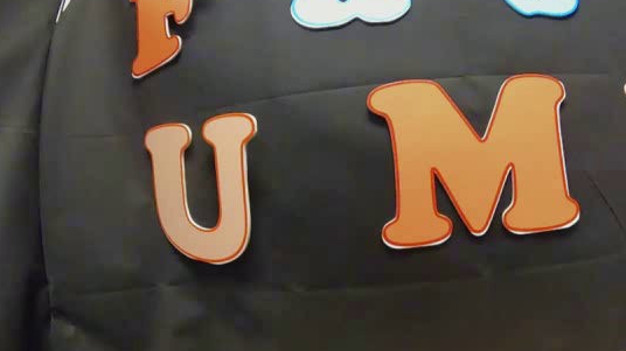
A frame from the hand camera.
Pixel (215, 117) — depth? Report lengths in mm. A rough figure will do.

738 millimetres

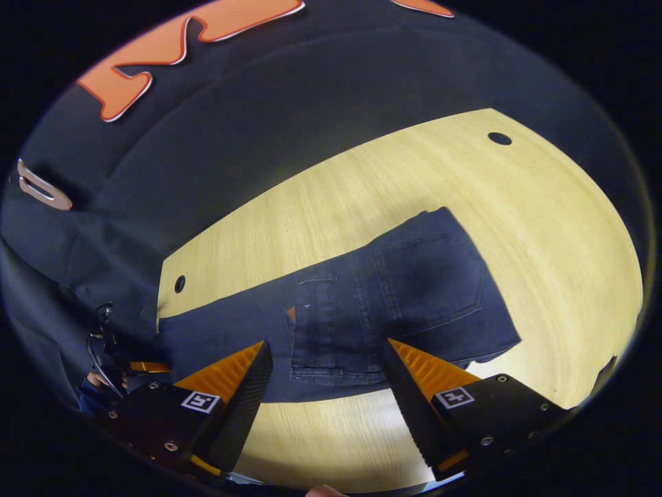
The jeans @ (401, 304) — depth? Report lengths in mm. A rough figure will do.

215 millimetres

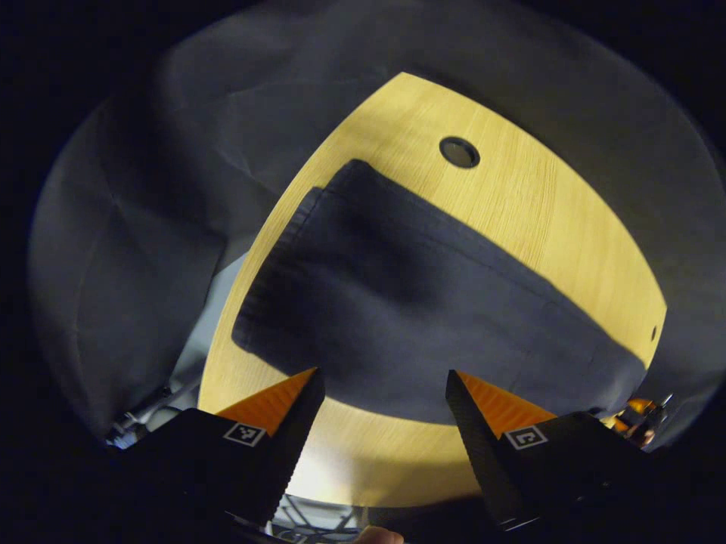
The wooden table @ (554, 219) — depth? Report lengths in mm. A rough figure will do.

270 millimetres

